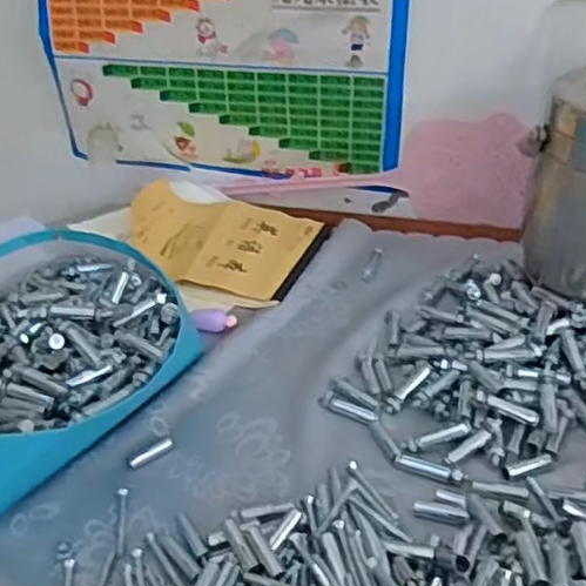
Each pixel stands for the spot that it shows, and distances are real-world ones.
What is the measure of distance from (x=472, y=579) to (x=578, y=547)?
74mm

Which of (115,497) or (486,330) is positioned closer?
(115,497)

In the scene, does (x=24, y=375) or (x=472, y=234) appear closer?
(x=24, y=375)

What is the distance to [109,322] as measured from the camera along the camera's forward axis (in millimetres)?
631

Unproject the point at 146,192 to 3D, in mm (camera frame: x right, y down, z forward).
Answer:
(-193, -133, 959)

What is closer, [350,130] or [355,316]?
[355,316]

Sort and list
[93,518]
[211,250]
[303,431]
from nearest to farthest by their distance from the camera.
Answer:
[93,518]
[303,431]
[211,250]

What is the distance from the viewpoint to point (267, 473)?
0.61 meters

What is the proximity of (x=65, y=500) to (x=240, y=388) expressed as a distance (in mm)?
184

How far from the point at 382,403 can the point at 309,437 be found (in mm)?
73

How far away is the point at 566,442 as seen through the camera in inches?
24.82

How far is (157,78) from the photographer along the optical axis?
36.20 inches

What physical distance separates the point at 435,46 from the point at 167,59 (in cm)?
32.2

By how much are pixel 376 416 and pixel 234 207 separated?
0.38 metres

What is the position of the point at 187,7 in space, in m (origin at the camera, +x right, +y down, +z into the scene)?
(-0.126, -0.341, 0.862)

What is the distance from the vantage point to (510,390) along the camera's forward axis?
64.3 cm

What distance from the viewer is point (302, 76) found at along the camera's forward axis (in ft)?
2.90

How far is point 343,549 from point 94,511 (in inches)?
7.53

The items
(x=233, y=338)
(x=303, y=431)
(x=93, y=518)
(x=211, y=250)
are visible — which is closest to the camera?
(x=93, y=518)

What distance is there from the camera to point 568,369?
0.68 metres

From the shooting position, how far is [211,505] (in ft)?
1.91

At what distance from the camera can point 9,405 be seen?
0.57 metres

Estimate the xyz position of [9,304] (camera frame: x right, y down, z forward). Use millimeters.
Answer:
(-261, 11, 670)
